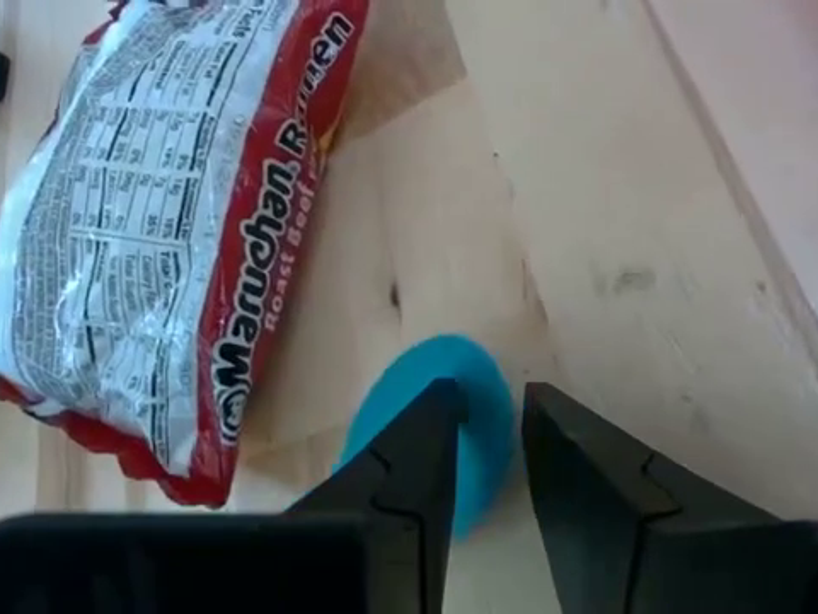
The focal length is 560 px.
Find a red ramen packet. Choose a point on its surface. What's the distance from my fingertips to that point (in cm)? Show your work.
Where the fingertips would meet: pixel (494, 404), depth ≈ 10.9 cm
Red ramen packet: pixel (144, 258), depth ≈ 12.3 cm
Ahead = object depth - fingertip depth = 12.3 - 10.9 = 1.4 cm
Right of the fingertips ≈ -7.7 cm
Down from the fingertips ≈ -3.0 cm
Distance = √(ahead² + right² + down²) = √(1.4² + (-7.7)² + (-3.0)²) = 8.4 cm
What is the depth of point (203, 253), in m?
0.121
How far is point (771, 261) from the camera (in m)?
0.098
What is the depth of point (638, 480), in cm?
6.6
